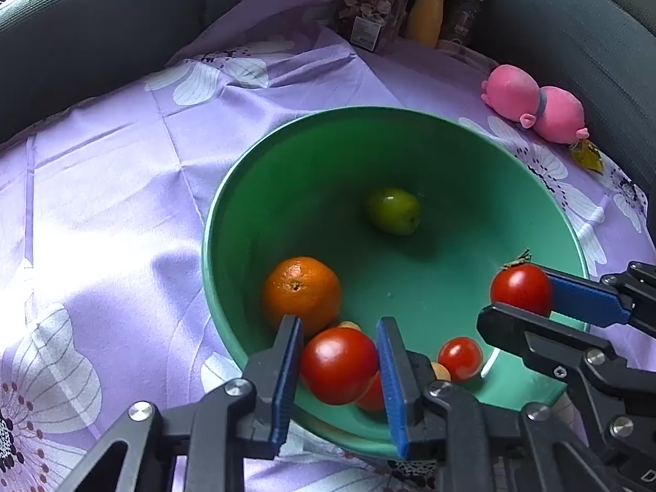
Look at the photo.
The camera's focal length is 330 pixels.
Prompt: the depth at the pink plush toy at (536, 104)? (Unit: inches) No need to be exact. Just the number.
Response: 15

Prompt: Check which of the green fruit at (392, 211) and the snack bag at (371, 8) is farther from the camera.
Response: snack bag

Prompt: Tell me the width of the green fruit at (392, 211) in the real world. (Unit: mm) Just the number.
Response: 39

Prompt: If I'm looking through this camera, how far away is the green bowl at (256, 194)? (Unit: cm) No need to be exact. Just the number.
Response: 18

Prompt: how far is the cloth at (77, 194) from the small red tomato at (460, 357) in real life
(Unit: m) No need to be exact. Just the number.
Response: 0.33

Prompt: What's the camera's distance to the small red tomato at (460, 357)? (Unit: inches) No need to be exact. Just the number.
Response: 7

